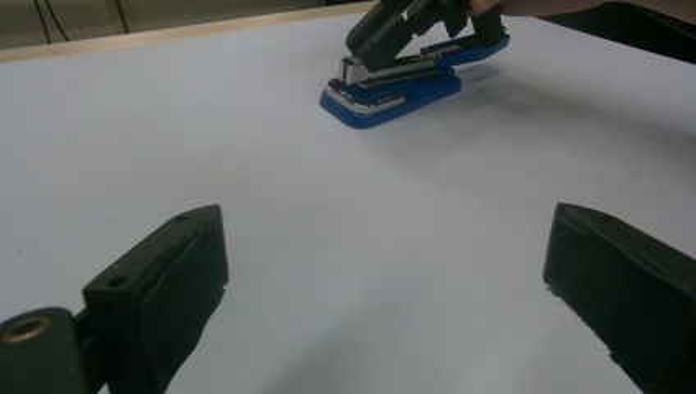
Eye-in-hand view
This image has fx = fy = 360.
Between the spot at x=565, y=53 and the spot at x=266, y=201, the nearer to the camera turns out to be the spot at x=266, y=201.
Between the spot at x=452, y=224 and the spot at x=480, y=343, the nearer to the camera turns out to be the spot at x=480, y=343.
Between the spot at x=570, y=230 and the spot at x=493, y=112, the nearer to the camera turns out to be the spot at x=570, y=230.
The distance from the camera to the spot at x=601, y=278 comes out to 7.0 centimetres.
